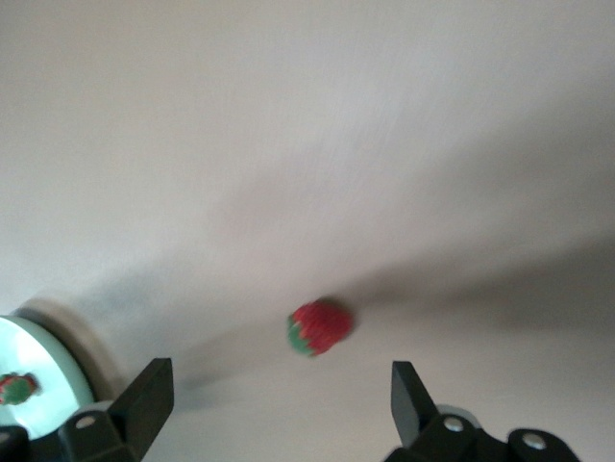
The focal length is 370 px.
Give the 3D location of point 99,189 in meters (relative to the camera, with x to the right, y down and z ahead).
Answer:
(-0.173, -0.036, 0.303)

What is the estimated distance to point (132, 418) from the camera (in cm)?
11.5

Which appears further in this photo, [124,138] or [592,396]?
[124,138]

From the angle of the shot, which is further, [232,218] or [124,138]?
[124,138]

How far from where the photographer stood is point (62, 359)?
0.345 metres

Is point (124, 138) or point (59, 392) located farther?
point (59, 392)

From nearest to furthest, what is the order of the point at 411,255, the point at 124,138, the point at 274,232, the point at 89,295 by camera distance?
the point at 411,255 < the point at 274,232 < the point at 124,138 < the point at 89,295

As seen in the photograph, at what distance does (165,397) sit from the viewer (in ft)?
0.464

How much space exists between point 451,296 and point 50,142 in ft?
1.113

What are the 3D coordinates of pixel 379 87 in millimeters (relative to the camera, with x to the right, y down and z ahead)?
(36, -75, 192)

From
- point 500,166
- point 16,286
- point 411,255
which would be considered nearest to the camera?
point 500,166

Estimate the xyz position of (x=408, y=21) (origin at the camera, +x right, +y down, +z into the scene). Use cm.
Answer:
(4.8, -10.2, 17.8)

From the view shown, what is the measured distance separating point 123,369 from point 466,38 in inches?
15.09

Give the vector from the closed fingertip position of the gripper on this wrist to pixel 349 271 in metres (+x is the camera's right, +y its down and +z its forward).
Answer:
(0.035, -0.036, 0.063)

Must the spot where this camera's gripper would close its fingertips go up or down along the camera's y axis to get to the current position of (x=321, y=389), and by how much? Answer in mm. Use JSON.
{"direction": "down", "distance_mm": 50}

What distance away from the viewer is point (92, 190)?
1.011 feet

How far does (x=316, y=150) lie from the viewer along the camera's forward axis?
21.5cm

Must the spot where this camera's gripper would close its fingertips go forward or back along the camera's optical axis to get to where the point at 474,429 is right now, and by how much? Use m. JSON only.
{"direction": "back", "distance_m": 0.062}

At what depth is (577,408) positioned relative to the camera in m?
0.191

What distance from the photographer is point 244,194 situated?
9.62 inches

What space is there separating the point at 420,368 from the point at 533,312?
72mm

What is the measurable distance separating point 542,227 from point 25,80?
0.394 metres

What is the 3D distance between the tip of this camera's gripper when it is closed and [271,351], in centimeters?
11.0

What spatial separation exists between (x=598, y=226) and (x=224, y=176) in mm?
207

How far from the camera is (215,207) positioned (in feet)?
0.844

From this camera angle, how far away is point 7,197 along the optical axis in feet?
1.200

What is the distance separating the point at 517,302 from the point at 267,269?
0.149 metres
